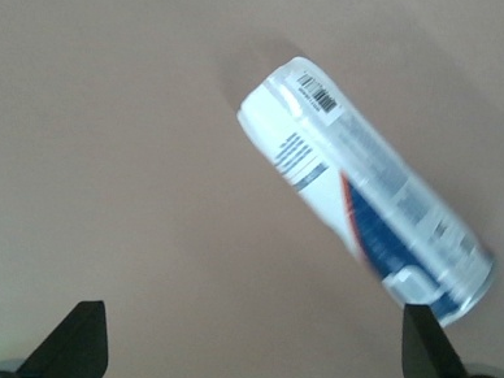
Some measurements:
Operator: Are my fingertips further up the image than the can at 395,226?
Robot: Nope.
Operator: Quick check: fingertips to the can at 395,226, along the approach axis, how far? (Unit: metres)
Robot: 0.178
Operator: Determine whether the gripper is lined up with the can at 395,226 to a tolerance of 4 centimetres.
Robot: Nope.
